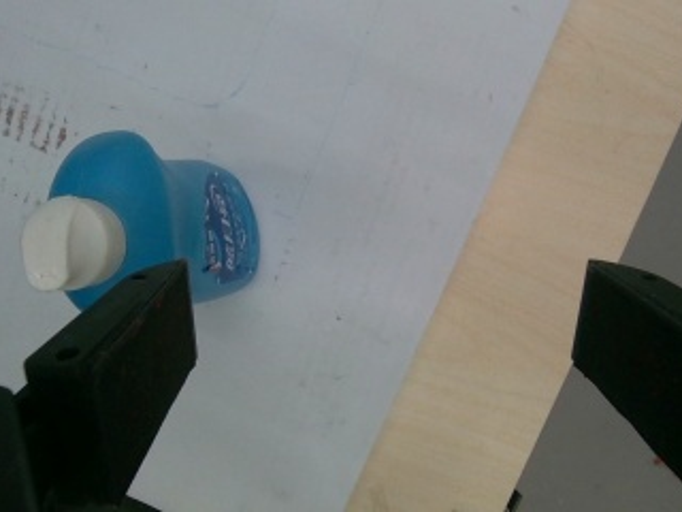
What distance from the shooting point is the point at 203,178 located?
0.875 feet

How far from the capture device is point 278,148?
1.129 ft

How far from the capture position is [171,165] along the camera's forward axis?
0.24 metres

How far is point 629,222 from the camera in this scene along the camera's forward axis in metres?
0.35

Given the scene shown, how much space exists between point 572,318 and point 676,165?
0.82 metres

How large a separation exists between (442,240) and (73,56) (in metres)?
0.31

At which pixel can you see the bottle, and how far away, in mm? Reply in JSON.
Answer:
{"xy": [156, 229], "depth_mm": 194}

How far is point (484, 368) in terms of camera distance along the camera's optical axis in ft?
1.17

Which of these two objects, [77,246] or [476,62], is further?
[476,62]

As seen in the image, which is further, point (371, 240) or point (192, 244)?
point (371, 240)

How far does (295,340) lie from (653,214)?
92.9cm

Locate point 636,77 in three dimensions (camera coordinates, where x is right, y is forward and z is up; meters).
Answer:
(0.218, 0.340, 0.132)

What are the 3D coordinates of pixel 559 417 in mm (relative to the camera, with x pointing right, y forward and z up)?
(481, 1017, -355)

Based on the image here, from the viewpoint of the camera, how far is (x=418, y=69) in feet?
1.10

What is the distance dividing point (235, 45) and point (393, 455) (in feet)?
1.09

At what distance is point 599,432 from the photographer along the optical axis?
3.328 ft

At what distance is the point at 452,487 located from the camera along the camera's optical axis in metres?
0.36

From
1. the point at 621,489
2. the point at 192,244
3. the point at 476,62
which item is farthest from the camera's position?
the point at 621,489
